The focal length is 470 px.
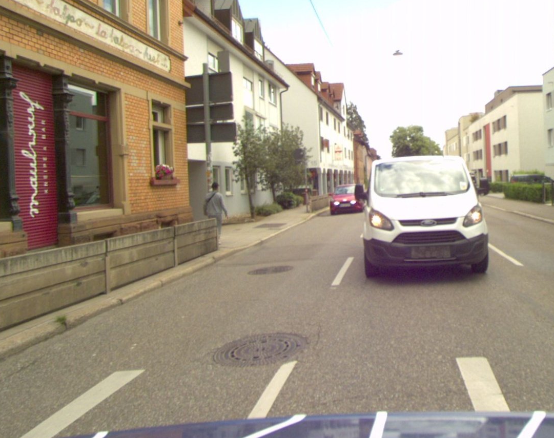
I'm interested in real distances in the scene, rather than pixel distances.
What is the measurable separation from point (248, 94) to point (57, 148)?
18.1 m

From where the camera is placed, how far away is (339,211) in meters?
23.2

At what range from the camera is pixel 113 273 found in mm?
7904

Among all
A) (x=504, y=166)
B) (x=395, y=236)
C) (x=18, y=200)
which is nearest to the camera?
(x=395, y=236)

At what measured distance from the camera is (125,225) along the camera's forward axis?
11.3 m

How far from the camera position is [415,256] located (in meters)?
6.82

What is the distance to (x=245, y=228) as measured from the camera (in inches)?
756

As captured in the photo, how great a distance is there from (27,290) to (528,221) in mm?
15336

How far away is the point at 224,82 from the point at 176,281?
7319mm

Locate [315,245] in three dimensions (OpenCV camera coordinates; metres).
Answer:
(1.20, 0.72, 13.02)

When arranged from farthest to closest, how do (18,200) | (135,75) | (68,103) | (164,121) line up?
(164,121)
(135,75)
(68,103)
(18,200)

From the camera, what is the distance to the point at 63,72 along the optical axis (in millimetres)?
9495

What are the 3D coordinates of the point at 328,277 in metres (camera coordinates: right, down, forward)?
(1.02, 1.06, 8.51)

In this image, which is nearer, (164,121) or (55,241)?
(55,241)

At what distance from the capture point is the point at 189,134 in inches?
586

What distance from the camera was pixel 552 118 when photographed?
101 ft

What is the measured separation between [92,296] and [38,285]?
105cm

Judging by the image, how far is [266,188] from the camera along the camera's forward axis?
25.9 meters

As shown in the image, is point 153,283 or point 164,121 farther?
point 164,121

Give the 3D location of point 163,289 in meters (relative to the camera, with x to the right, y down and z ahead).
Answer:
(-1.78, 1.17, 8.73)

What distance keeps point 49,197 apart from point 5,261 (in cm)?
162

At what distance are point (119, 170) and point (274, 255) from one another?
3.93 metres

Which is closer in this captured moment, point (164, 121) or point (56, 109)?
point (56, 109)
